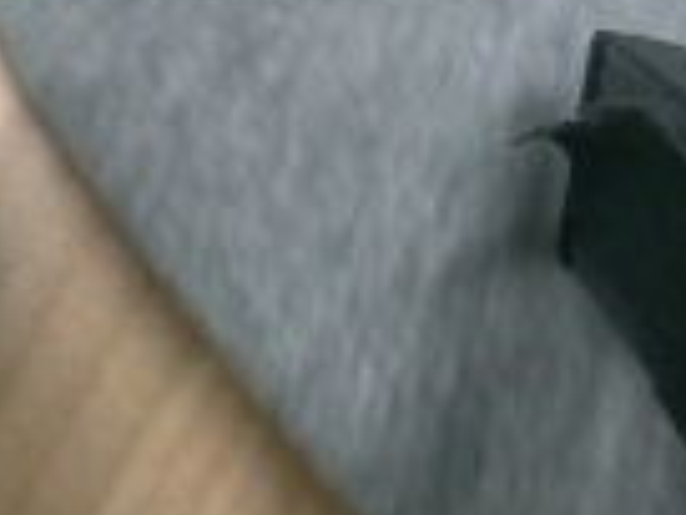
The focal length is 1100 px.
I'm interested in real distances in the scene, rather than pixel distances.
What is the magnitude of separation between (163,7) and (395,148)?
3.1 cm

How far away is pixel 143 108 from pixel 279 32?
0.054 feet

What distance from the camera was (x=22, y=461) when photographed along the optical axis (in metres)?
0.100

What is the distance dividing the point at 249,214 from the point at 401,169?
0.055 feet

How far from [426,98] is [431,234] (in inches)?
0.51

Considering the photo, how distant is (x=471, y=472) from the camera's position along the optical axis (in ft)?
0.341

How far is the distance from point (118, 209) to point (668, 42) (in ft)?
0.182

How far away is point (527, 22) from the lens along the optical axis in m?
0.107

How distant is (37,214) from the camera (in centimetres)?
10.6

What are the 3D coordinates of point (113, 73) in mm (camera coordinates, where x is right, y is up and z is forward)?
(-24, 19, 110)

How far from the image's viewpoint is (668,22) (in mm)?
109

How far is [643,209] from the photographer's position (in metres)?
0.091

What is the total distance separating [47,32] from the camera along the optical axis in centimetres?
11.0

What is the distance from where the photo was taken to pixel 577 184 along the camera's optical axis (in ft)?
0.329

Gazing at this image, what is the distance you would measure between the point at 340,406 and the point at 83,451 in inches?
0.96

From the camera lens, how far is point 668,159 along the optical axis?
0.088 meters

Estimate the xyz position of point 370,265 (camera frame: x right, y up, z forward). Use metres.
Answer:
(0.002, -0.001, 0.103)

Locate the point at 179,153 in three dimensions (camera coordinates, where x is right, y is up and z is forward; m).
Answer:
(-0.017, 0.010, 0.109)
